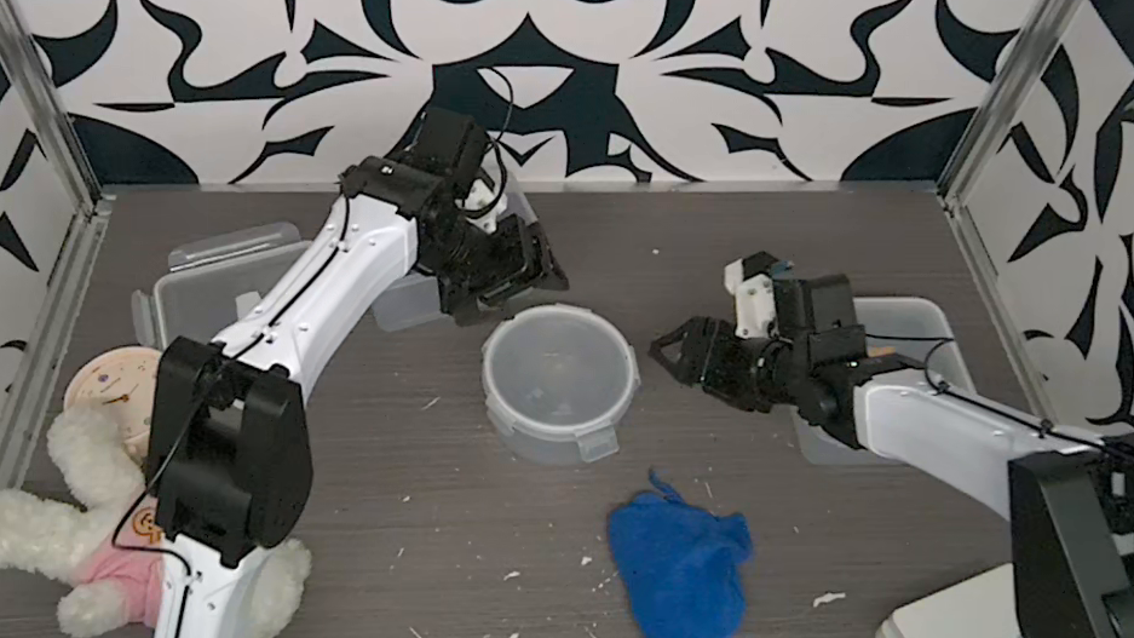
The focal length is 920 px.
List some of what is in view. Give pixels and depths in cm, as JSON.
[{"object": "clear rectangular lunch box lid", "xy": [197, 275], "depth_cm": 113.0}, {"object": "blue microfiber cloth", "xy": [684, 562], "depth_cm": 85.9}]
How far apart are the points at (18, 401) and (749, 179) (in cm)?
97.7
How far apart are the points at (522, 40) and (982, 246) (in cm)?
67.9
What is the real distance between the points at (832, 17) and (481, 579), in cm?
75.2
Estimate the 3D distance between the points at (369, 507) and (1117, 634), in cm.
64.9
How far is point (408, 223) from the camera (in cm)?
67.7
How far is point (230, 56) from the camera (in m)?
1.115
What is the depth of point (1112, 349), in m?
0.971
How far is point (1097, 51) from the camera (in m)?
0.998
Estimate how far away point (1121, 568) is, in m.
0.479
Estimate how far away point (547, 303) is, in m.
1.003
